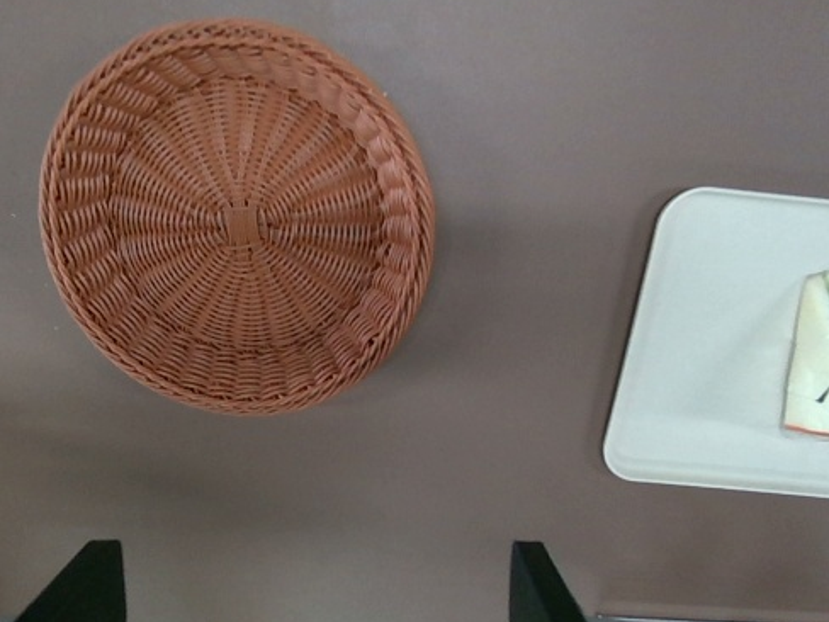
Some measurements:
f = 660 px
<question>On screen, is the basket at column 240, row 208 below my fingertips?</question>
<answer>No.</answer>
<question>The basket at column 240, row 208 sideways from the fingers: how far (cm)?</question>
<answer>Approximately 8.8 cm to the left.</answer>
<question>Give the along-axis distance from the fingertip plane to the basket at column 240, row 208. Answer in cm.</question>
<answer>Something like 37.4 cm.</answer>
